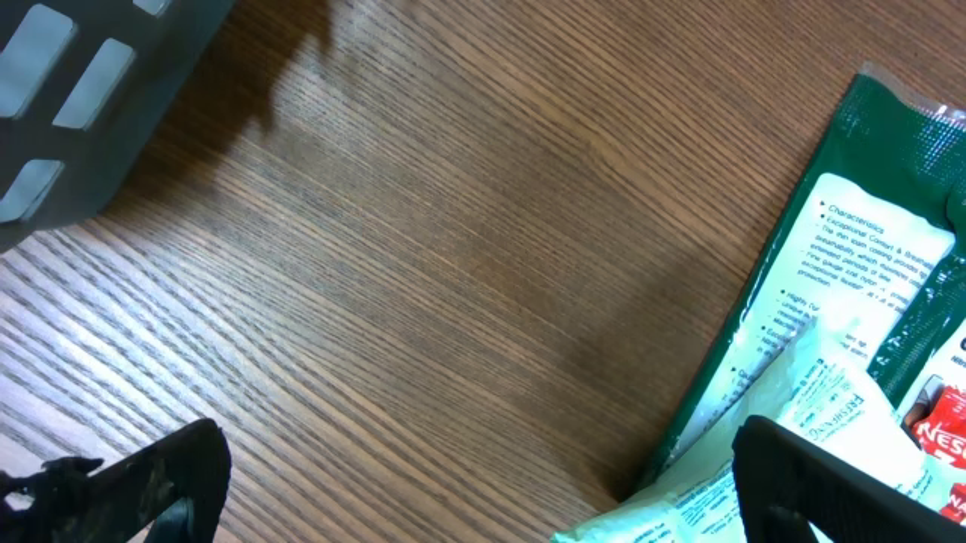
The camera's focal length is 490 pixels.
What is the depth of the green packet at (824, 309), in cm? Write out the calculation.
Physical span ≈ 7.1 cm
Edge pixels: (752, 271), (925, 363)
Span in pixels = √((925 - 752)² + (363 - 271)²) = 196 px
Distance from the camera = focal length × physical span / span in pixels = 490 × 7.1 / 196 = 17.8 cm
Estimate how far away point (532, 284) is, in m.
0.18
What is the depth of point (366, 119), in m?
0.18
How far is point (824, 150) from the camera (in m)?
0.18
